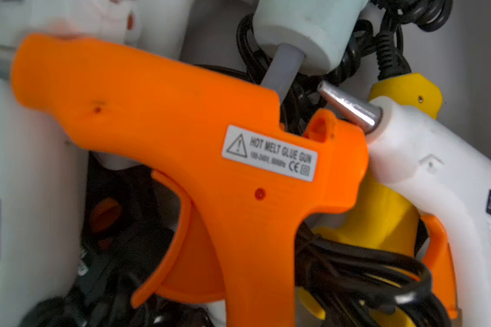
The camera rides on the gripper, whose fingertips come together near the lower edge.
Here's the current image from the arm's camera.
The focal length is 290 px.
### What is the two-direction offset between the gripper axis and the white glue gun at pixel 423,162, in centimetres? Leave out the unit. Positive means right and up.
5.8, 4.1

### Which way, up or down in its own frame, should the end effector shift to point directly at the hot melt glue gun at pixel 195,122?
up

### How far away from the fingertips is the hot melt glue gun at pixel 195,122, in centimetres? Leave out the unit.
6.6

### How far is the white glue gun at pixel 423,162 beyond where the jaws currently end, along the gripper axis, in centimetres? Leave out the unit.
3.0

